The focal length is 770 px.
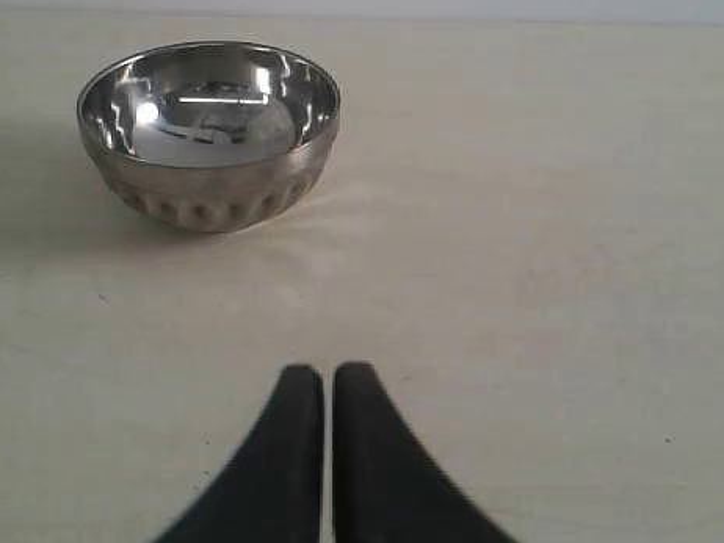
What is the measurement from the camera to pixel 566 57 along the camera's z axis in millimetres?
620

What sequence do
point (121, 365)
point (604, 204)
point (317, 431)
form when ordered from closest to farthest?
point (317, 431) < point (121, 365) < point (604, 204)

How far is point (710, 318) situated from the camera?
1.291ft

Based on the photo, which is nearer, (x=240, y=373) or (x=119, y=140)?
(x=240, y=373)

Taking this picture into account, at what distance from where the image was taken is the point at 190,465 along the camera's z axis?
1.011 ft

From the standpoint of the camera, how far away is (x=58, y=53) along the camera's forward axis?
0.573m

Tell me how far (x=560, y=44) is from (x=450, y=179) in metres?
0.238

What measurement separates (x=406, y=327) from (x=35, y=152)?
0.263 metres

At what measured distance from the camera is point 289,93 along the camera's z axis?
0.439 meters

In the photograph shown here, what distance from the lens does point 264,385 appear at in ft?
1.117

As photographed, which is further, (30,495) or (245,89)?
(245,89)

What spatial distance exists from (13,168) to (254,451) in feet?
1.382

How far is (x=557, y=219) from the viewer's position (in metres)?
0.449

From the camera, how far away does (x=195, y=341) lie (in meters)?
0.357

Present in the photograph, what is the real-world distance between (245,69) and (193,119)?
44mm

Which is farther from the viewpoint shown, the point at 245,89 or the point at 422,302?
the point at 245,89

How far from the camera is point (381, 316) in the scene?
378mm

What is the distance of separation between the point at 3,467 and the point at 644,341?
0.286 m

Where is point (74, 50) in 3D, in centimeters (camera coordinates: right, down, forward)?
(-22.1, -17.0, 57.9)

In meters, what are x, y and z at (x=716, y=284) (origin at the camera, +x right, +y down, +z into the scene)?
(0.185, 0.006, 0.414)

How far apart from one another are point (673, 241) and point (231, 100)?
0.862ft

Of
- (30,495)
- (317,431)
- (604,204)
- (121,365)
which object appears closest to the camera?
(317,431)

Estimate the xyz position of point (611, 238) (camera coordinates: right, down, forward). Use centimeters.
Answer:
(13.9, -1.9, 43.8)
